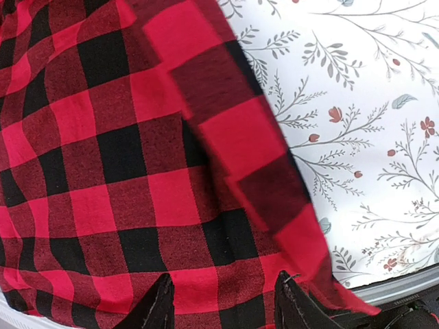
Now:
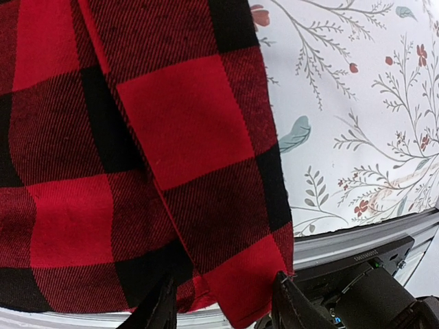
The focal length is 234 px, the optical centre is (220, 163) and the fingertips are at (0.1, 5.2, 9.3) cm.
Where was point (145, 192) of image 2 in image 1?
[235, 276]
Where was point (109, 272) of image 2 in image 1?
[215, 315]
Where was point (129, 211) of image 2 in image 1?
[227, 285]
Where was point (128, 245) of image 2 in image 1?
[226, 302]
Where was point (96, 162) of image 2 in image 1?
[210, 261]
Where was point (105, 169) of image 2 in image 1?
[214, 265]
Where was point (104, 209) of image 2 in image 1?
[213, 284]
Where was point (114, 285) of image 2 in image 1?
[217, 323]
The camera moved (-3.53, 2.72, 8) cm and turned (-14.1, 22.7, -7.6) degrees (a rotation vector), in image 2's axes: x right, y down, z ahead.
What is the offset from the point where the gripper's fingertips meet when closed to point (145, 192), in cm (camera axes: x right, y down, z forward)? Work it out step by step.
Match in image 1: (235, 276)
Lens distortion: too large to triangulate
Depth by eye ≈ 8.8 cm
Right of the camera ≈ -3.0 cm
Down from the camera ≈ 1.2 cm
Offset = (right, down, depth) − fingertips = (-3.0, 1.2, 8.8) − (0.1, 5.2, 9.3) = (-3.1, -4.0, -0.5) cm
Would the fingertips close on that exact spot? no
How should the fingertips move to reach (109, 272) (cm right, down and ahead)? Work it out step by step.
Match in image 1: (215, 315)
Lens distortion: too large to triangulate
Depth by eye ≈ 8.1 cm
Right of the camera ≈ -4.6 cm
Down from the camera ≈ 4.5 cm
Offset = (right, down, depth) − fingertips = (-4.6, 4.5, 8.1) − (0.1, 5.2, 9.3) = (-4.7, -0.7, -1.2) cm
Would the fingertips close on that exact spot? maybe
